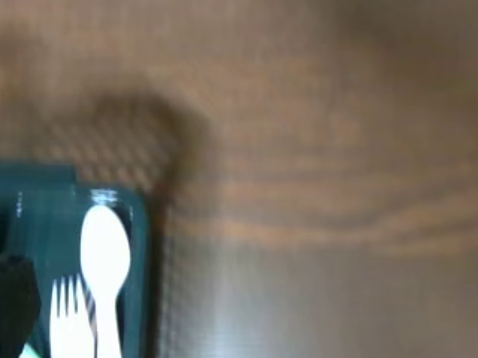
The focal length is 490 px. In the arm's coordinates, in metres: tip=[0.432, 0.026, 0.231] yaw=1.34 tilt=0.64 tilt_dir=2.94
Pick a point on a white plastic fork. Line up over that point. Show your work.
White plastic fork: pixel (70, 328)
Where the gripper would land: (268, 246)
Error right in the image ~ -0.124 m
Error up in the image ~ -0.051 m
Image right, in the arm's axes = (cos(yaw), sin(yaw)) = (cos(1.34), sin(1.34)) = (0.229, 0.973)
Image up, in the arm's axes = (-sin(yaw), cos(yaw)) = (-0.973, 0.229)
Move = error right * image right + error up * image up = -0.124 * (0.229, 0.973) + (-0.051) * (-0.973, 0.229) = (0.021, -0.132) m
Target = tip + move = (0.432, 0.026) + (0.021, -0.132) = (0.453, -0.106) m
Length of the move = sqrt(0.021**2 + (-0.132)**2) = 0.134 m
Already lined up (within 0.02 m)? 0.134 >= 0.02, so no
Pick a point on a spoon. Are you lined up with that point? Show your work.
Spoon: pixel (106, 251)
Where the gripper would land: (268, 246)
Error right in the image ~ -0.105 m
Error up in the image ~ -0.003 m
Image right, in the arm's axes = (cos(yaw), sin(yaw)) = (cos(1.34), sin(1.34)) = (0.229, 0.973)
Image up, in the arm's axes = (-sin(yaw), cos(yaw)) = (-0.973, 0.229)
Move = error right * image right + error up * image up = -0.105 * (0.229, 0.973) + (-0.003) * (-0.973, 0.229) = (-0.021, -0.103) m
Target = tip + move = (0.432, 0.026) + (-0.021, -0.103) = (0.411, -0.077) m
Length of the move = sqrt((-0.021)**2 + (-0.103)**2) = 0.105 m
Lined up (within 0.02 m)? 0.105 >= 0.02, so no
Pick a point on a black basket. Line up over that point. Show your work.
Black basket: pixel (11, 211)
Where the gripper would land: (268, 246)
Error right in the image ~ -0.174 m
Error up in the image ~ 0.022 m
Image right, in the arm's axes = (cos(yaw), sin(yaw)) = (cos(1.34), sin(1.34)) = (0.229, 0.973)
Image up, in the arm's axes = (-sin(yaw), cos(yaw)) = (-0.973, 0.229)
Move = error right * image right + error up * image up = -0.174 * (0.229, 0.973) + 0.022 * (-0.973, 0.229) = (-0.061, -0.164) m
Target = tip + move = (0.432, 0.026) + (-0.061, -0.164) = (0.371, -0.138) m
Length of the move = sqrt((-0.061)**2 + (-0.164)**2) = 0.175 m
Already lined up (within 0.02 m)? 0.175 >= 0.02, so no
